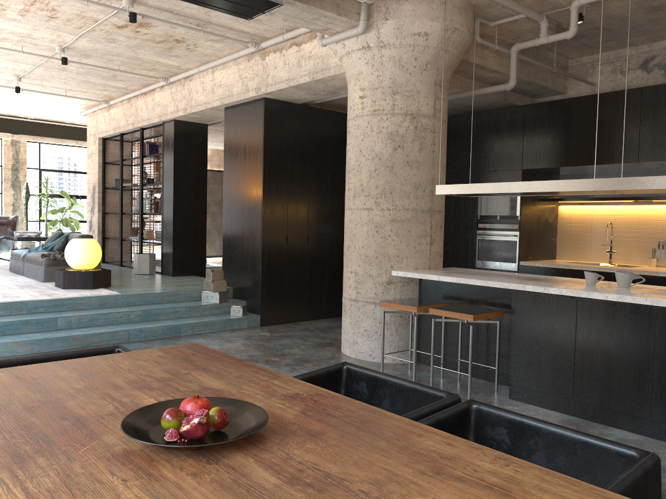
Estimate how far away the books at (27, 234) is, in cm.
1012.6
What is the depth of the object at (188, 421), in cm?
176.8
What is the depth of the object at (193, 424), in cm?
170.3
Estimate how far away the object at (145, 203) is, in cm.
1128.0
